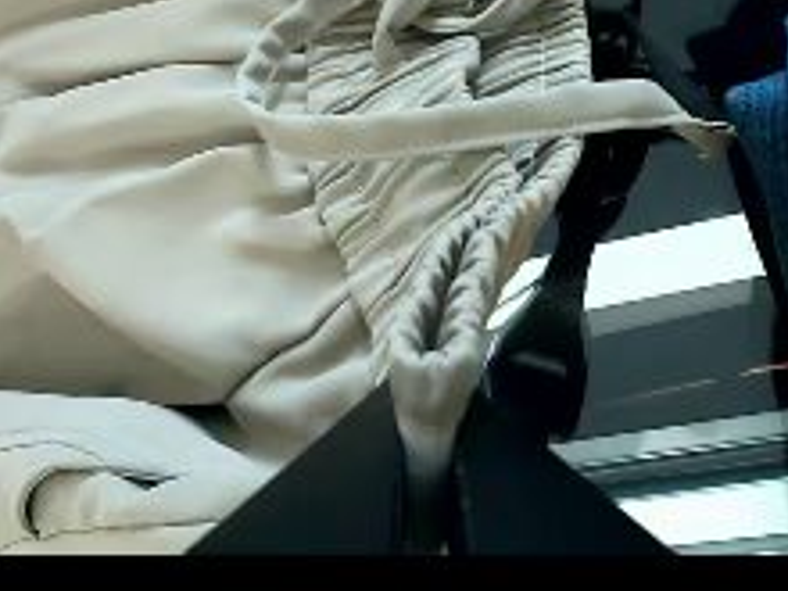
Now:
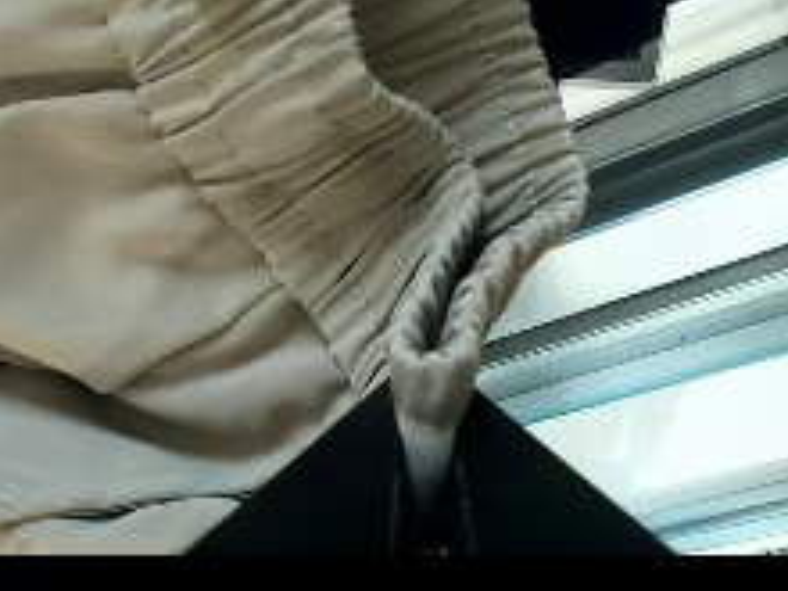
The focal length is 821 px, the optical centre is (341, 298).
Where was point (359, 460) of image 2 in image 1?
on the gripper
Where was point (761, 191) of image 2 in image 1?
[704, 503]
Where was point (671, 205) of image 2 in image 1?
[642, 500]
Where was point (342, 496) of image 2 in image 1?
on the gripper
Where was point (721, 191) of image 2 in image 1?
[677, 498]
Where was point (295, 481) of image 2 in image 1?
on the gripper
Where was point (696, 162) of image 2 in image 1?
[661, 475]
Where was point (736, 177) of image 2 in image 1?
[688, 490]
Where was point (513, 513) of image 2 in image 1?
on the gripper
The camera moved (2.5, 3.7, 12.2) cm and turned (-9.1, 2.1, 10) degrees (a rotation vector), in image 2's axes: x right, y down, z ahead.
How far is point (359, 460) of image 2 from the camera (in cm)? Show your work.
Match in image 1: it moves with the camera, so can't triangulate
Estimated depth ≈ 12.0 cm
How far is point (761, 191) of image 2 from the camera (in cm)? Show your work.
Match in image 1: (704, 503)
Lens distortion: small
Corrected for the turn = (704, 503) rotated by (9.1, -2.1, -10) degrees = (680, 307)
Parallax in y = 307 − 191 = 116 px
Pixels from centre = 307 − 298 = 9 px
Depth = (focal length × move down − pixels from centre × move ahead) / parallax = (821 × 3.7 − 9 × 12.2) / 116 = (3037.7 − 109.8) / 116 = 2927.9 / 116 = 25.2 cm
